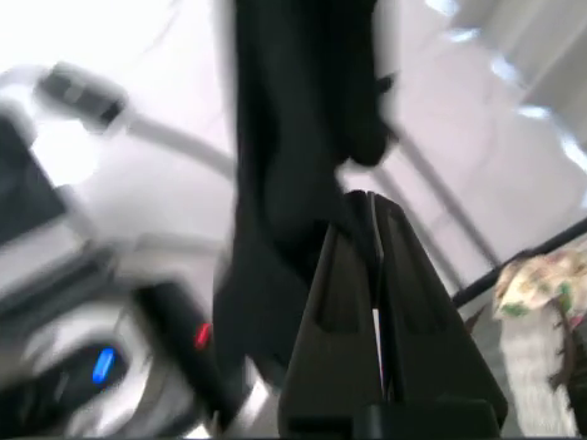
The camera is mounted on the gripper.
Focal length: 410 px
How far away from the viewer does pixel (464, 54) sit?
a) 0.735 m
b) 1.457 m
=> b)
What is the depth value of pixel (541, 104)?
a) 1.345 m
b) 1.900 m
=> a)
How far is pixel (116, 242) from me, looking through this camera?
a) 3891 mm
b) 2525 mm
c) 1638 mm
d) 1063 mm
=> d)
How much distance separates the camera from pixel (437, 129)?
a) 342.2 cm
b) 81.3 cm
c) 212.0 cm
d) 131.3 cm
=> d)
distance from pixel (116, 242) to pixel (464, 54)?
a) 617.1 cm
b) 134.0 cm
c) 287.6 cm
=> b)
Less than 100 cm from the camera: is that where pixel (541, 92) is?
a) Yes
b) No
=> b)
